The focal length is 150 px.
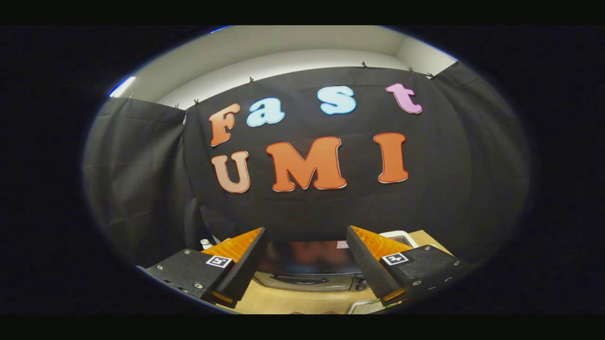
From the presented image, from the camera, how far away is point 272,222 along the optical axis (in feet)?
2.75

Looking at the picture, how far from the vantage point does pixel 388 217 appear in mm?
719

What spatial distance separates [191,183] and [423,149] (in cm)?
155.6

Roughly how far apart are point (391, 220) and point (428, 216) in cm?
27.0

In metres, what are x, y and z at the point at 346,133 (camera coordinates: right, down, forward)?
(0.198, -0.243, 0.729)

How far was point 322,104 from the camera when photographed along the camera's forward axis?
73.8 centimetres

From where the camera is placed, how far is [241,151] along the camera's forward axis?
0.84 metres

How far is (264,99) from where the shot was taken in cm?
79.1

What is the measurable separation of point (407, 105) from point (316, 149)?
62.5 cm

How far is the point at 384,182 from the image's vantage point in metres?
0.71

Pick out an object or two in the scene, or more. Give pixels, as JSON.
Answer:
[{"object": "wooden table", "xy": [303, 302]}, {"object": "toaster oven", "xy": [312, 269]}]

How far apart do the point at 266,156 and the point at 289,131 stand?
19.7cm

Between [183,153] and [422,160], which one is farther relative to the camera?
[183,153]

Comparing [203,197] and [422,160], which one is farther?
[203,197]

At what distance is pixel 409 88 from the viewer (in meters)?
0.64

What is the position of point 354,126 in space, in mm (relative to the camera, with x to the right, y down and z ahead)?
(241, -289, 720)

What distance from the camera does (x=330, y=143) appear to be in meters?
0.74

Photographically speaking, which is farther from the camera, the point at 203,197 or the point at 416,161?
the point at 203,197
